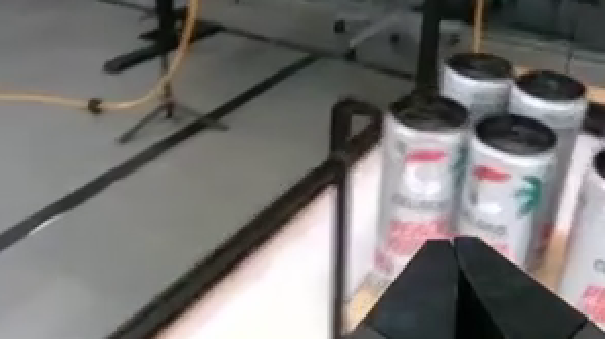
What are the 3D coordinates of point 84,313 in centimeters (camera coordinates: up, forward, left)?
(-36.4, 176.3, 54.3)

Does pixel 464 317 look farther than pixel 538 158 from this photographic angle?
No

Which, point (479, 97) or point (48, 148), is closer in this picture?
point (479, 97)

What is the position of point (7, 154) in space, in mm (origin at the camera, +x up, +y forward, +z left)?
(57, 2469, 1030)

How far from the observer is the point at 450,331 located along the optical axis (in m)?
0.071

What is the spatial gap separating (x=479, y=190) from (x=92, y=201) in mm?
1957

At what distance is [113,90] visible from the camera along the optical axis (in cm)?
297.5

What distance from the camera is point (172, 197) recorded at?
224.6 cm

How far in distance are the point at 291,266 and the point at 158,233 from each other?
1510 millimetres

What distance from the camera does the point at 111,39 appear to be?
3.498m

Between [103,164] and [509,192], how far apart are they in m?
2.182

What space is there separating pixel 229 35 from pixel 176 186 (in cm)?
153.9

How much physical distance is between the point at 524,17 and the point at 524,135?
3.620 metres

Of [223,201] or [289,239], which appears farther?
[223,201]

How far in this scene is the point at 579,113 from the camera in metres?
0.461

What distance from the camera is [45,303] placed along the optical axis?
179.9 centimetres

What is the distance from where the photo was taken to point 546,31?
3.715m

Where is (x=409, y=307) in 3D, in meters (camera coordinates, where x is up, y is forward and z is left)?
(-0.016, 0.077, -0.013)

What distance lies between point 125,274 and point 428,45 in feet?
4.967

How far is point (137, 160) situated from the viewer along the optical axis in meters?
2.447

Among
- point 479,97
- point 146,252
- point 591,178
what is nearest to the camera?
point 591,178

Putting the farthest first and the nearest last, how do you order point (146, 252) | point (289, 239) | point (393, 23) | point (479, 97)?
point (393, 23) > point (146, 252) > point (289, 239) > point (479, 97)

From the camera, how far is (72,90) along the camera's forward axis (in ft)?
9.713
